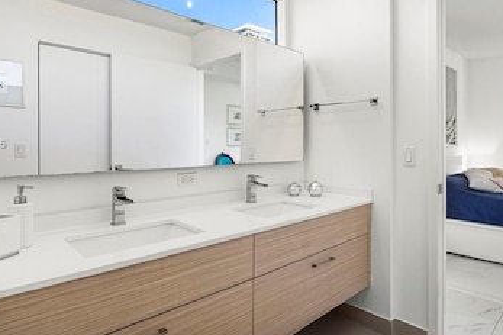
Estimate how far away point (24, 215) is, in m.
1.205
